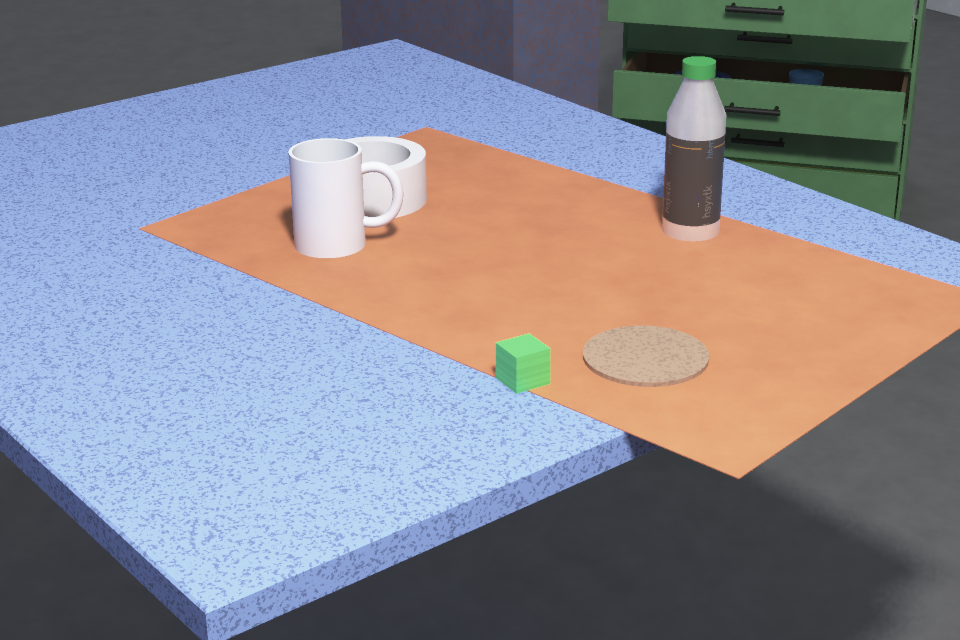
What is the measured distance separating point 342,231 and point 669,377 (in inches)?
14.54

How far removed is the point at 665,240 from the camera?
1.520 m

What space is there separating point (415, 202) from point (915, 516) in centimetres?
104.6

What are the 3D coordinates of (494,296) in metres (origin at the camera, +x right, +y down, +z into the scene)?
(0.013, -0.020, 1.411)

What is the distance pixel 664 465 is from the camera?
2418mm

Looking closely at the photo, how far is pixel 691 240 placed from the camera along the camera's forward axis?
151.7 cm

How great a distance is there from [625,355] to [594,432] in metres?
0.119

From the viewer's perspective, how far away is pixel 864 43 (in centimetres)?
310.7

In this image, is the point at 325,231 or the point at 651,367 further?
the point at 325,231

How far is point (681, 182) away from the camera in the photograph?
149.6 centimetres

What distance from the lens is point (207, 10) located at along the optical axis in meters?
4.760

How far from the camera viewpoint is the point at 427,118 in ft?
6.056

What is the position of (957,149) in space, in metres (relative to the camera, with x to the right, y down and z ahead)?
(1.065, -0.380, 3.639)

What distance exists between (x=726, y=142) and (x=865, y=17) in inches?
17.81

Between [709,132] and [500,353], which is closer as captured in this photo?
[500,353]

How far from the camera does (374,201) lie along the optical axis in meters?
1.563
